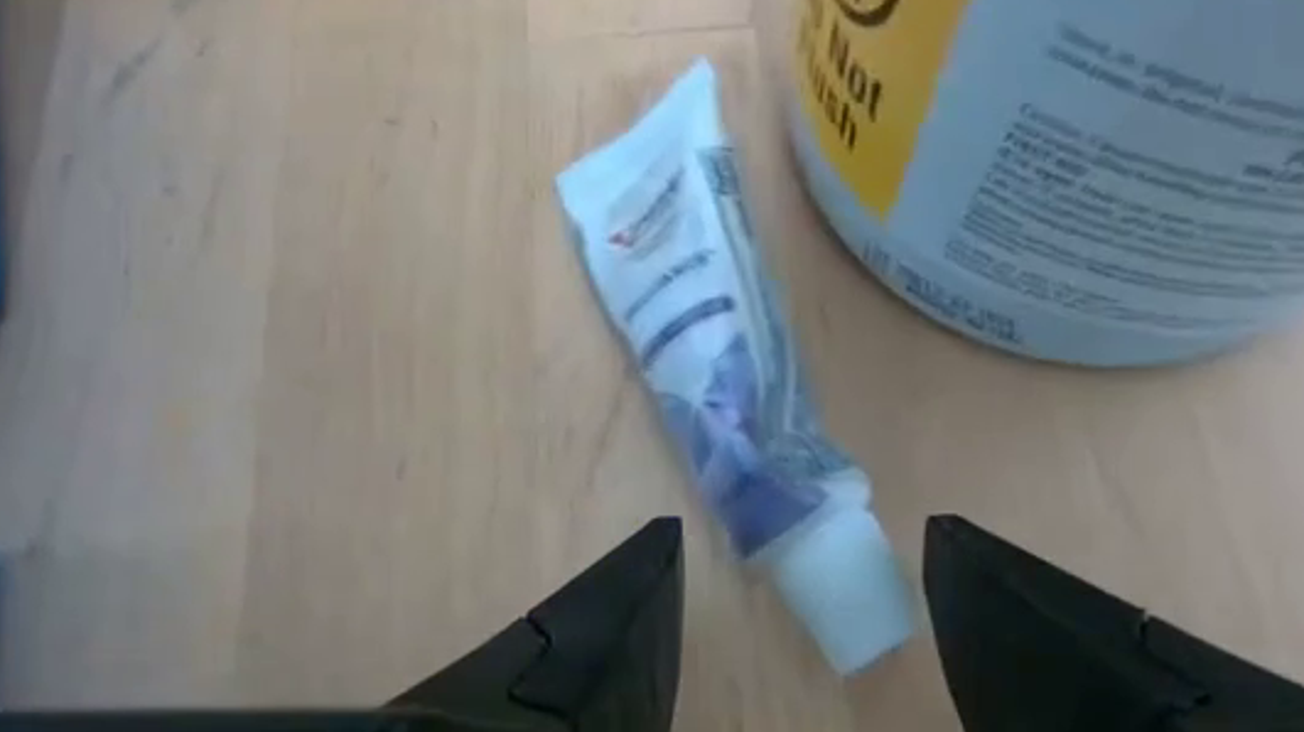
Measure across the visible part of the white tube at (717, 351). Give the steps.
Real size ≈ 10.1 cm
Opposite edges: (633, 125), (837, 670)
Apparent size = √((837 - 633)² + (670 - 125)²) = 582 px
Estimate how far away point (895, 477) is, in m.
0.133
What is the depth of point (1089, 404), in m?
0.138
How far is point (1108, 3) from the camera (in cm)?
7.7
